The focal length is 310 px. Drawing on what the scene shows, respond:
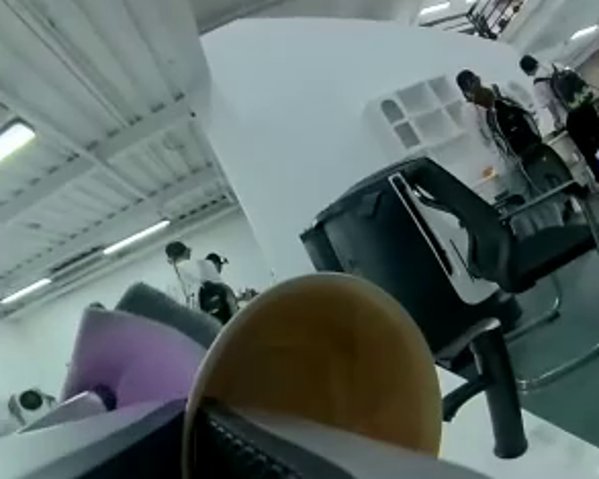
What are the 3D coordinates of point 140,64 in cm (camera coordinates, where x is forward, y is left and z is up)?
(195.4, 111.8, 136.0)

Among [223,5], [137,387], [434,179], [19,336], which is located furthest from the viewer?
[223,5]

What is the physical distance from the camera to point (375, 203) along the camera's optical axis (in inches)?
62.02

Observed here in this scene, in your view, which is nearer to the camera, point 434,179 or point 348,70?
point 434,179

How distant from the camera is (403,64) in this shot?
3.257 meters

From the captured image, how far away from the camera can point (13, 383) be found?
367.1cm

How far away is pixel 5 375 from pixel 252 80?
6.328 m

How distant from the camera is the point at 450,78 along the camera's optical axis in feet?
10.159

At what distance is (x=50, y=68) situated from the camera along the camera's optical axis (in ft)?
4.762

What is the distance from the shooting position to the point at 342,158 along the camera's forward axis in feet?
9.795

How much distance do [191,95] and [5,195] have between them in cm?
220.1

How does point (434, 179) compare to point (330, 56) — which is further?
point (330, 56)

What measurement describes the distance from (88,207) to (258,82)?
262.9 centimetres

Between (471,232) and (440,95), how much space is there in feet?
7.142

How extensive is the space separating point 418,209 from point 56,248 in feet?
15.605

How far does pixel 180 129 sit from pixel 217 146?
3.980 ft

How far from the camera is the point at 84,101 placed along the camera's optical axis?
1.909 m

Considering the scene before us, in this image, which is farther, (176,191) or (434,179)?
(176,191)

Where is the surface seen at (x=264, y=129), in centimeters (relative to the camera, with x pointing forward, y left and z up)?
(294.9, 30.3, 106.5)

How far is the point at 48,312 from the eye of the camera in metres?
4.173

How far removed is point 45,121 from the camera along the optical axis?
172.4 centimetres

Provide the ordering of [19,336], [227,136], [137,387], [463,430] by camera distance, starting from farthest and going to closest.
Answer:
[19,336]
[227,136]
[463,430]
[137,387]

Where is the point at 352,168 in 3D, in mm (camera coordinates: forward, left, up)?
(2976, -508, 654)
